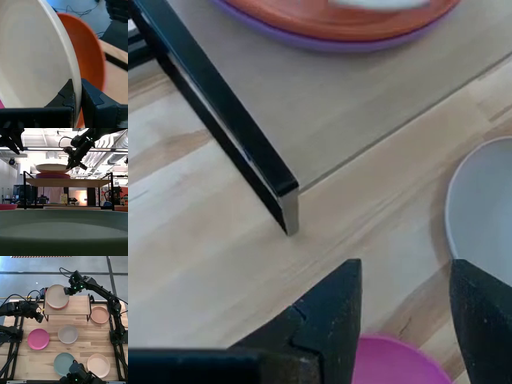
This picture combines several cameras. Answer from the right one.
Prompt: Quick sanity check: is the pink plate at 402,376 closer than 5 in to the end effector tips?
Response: No.

